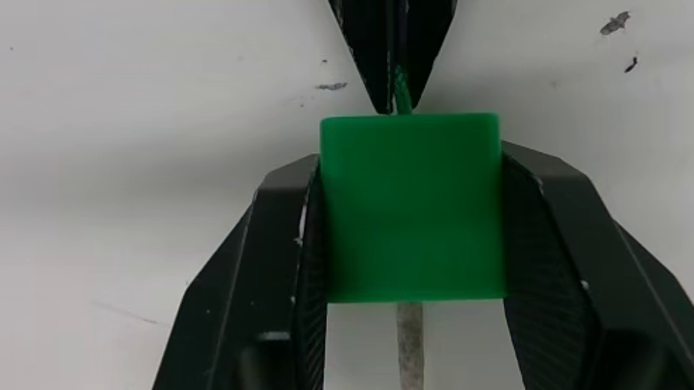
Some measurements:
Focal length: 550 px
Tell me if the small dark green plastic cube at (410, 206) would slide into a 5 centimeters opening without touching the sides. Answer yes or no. yes
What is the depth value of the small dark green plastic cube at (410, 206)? about 8.3 centimeters
